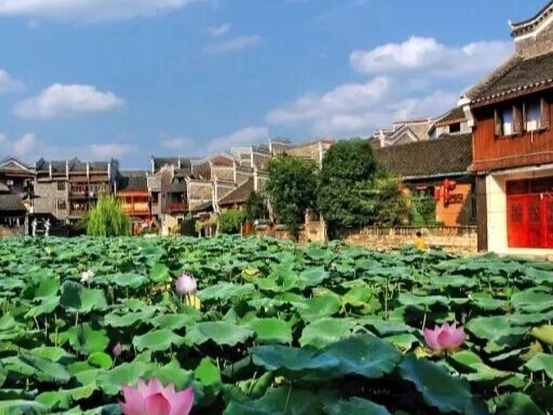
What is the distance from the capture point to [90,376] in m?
1.91

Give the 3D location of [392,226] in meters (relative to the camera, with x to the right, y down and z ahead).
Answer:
(3.53, 0.58, 19.75)

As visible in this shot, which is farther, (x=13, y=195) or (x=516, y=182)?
(x=13, y=195)

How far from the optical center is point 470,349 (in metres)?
2.80

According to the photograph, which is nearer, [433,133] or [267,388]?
[267,388]

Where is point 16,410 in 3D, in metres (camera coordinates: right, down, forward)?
(-0.64, 0.51, 1.43)

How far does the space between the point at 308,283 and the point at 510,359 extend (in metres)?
1.71

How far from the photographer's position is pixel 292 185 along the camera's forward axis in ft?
70.8

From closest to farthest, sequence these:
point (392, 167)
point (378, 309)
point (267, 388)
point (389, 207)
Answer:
point (267, 388) < point (378, 309) < point (389, 207) < point (392, 167)

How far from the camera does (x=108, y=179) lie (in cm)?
4855

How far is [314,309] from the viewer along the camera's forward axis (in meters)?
3.16

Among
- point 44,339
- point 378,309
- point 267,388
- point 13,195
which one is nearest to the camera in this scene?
point 267,388

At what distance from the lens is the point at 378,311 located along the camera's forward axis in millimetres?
3635

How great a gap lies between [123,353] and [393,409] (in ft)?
4.25

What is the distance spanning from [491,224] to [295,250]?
38.4ft

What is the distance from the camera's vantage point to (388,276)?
467 centimetres

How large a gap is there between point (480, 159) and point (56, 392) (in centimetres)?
1747

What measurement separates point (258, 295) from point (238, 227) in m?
25.2

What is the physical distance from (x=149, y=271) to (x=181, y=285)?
164cm

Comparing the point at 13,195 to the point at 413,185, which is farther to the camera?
the point at 13,195

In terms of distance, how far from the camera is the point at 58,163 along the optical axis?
160ft

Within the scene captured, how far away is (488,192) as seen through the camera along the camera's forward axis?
17.8 m

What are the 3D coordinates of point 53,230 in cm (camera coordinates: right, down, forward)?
(-1386, 145, 3590)
